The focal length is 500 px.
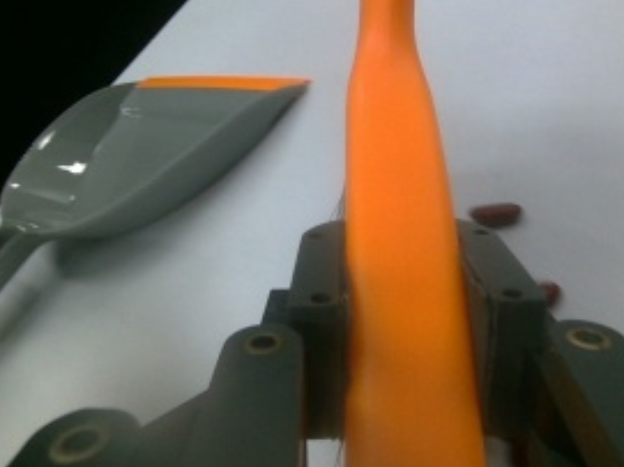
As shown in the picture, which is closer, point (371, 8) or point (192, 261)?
point (371, 8)

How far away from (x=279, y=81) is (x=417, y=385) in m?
0.247

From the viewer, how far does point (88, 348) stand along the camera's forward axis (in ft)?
0.793

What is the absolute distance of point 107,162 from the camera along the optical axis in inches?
13.62

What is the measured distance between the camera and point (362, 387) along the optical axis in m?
0.077

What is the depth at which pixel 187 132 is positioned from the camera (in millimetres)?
314

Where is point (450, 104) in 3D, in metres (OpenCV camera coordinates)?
(0.060, -0.056, 0.213)

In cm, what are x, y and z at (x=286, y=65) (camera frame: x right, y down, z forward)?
(-1.5, -10.3, 30.7)

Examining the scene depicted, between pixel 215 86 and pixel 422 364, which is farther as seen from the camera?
pixel 215 86

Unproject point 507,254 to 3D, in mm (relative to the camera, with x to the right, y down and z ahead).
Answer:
(35, 4, 86)

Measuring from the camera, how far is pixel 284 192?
236mm

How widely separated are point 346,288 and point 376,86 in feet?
0.133

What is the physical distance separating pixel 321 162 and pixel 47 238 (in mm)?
143

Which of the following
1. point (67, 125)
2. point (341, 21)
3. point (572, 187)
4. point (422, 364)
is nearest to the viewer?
point (422, 364)

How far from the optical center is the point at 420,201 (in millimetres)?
86

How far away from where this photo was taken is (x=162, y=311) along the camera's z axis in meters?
0.230

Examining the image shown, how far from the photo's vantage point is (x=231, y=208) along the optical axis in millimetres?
250

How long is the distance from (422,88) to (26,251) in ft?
0.794

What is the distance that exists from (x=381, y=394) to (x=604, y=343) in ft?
0.106

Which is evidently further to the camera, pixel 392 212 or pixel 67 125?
pixel 67 125

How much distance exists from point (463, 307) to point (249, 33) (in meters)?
0.329

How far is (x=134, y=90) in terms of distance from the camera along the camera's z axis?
0.382 m

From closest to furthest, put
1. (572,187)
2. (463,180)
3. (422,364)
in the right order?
(422,364), (572,187), (463,180)
